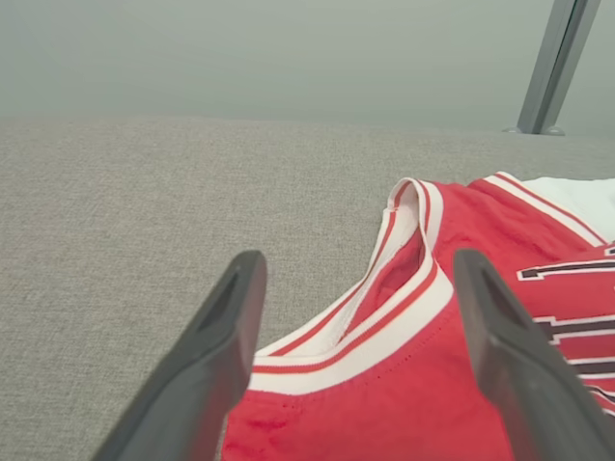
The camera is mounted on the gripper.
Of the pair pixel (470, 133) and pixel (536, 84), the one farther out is pixel (536, 84).
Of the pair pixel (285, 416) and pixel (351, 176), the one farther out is pixel (351, 176).
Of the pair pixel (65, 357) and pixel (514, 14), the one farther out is pixel (514, 14).
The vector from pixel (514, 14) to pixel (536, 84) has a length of 4.3 inches.
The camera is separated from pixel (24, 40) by 26.0 inches.
